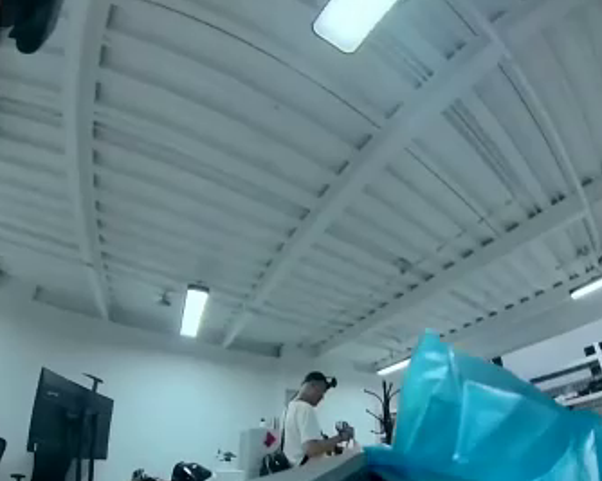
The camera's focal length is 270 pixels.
> In this picture, how far from the camera is the surface at x=346, y=314?
[1] 1.59 m
[2] 3.49 m
[3] 7.66 m
2
> The surface at x=581, y=267 is it farther from camera than the surface at x=446, y=316?
[1] No
[2] Yes
1
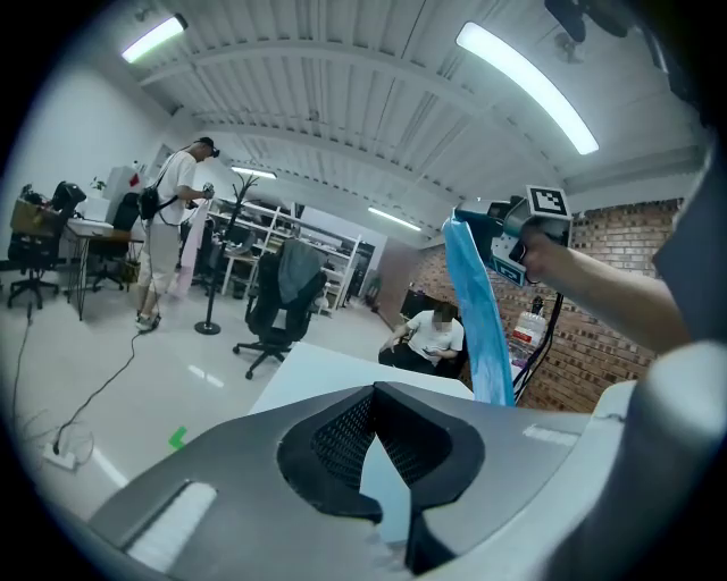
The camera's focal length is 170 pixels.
> In this picture, how far from the camera is the surface at x=255, y=394?
[1] 2.30 m
[2] 1.07 m
[3] 0.73 m
[4] 1.57 m
2
> The surface at x=225, y=264 is it farther from camera than the surface at x=210, y=291?
[1] Yes
[2] No
1
